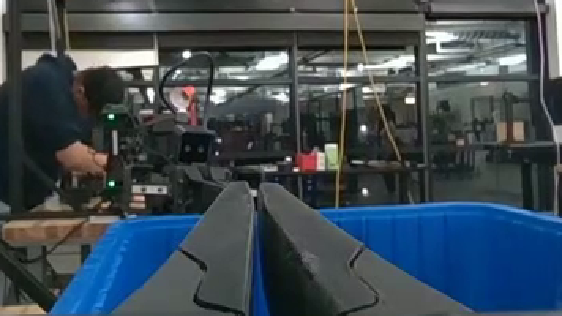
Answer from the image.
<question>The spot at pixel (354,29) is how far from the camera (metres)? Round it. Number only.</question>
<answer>5.1</answer>
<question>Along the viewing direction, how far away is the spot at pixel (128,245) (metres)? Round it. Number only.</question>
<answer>0.5</answer>
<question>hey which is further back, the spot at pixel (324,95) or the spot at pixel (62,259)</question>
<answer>spot at pixel (324,95)</answer>
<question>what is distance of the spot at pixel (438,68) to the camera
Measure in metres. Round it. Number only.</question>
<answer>5.3</answer>
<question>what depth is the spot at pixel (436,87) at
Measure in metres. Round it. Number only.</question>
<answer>5.3</answer>
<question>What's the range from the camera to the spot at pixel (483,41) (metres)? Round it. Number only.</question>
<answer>5.4</answer>
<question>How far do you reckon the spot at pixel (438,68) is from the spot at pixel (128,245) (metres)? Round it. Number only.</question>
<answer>5.2</answer>
